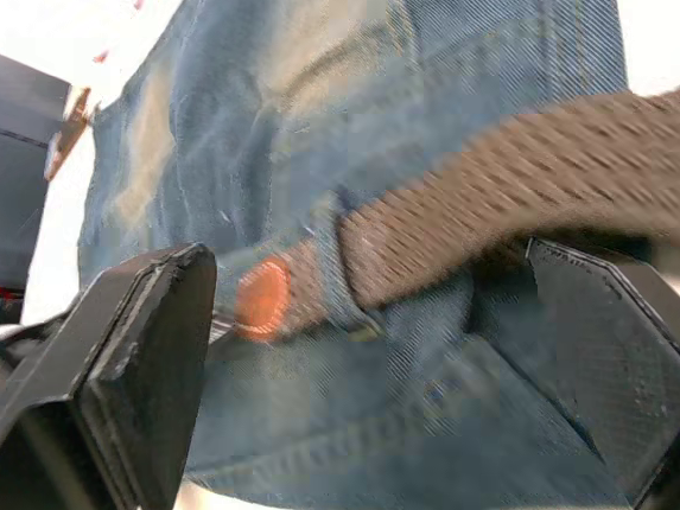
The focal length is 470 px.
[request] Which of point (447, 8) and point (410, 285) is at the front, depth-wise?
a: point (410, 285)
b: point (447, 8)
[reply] a
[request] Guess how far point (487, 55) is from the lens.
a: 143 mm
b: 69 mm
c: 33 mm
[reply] a
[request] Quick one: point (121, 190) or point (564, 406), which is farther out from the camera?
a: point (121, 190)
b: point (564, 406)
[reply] a
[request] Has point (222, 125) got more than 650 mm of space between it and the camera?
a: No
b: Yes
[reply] a
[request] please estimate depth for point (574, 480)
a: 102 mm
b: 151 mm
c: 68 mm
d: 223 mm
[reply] a
